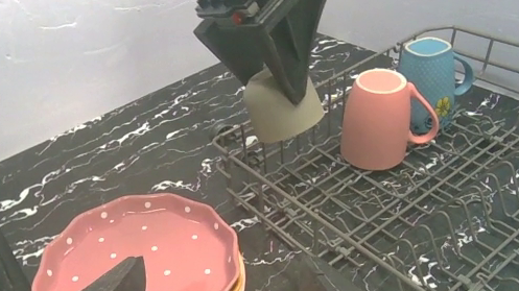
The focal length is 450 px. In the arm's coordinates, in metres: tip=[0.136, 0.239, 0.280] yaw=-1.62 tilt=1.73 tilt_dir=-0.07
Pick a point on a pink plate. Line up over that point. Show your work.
Pink plate: at (163, 227)
Going straight down, the gripper lands: below the picture
Offset right in the picture ≈ -0.083 m
Offset up in the picture ≈ 0.253 m
Picture right, in the arm's axes = (cos(yaw), sin(yaw)) = (cos(-1.62), sin(-1.62)) = (-0.049, -0.999)
Picture up, in the arm's axes = (-sin(yaw), cos(yaw)) = (0.999, -0.049)
Move = offset right * picture right + offset up * picture up = -0.083 * (-0.049, -0.999) + 0.253 * (0.999, -0.049) = (0.257, 0.071) m
Target = tip + move = (0.136, 0.239) + (0.257, 0.071) = (0.393, 0.310) m
Length of the move = sqrt(0.257^2 + 0.071^2) = 0.267 m
Lined up before the move (within 0.02 m)? 0.267 >= 0.02, so no
